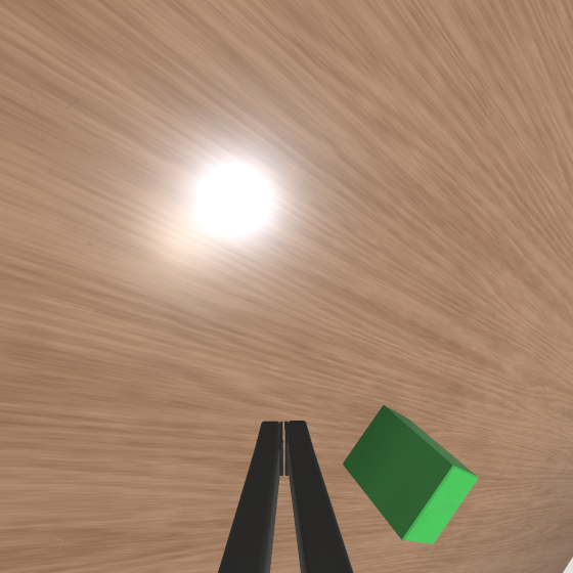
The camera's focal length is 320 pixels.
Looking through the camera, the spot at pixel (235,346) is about 18 cm away.
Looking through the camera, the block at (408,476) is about 22 cm away.
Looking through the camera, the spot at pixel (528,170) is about 25 cm away.
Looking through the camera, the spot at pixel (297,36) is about 14 cm away.
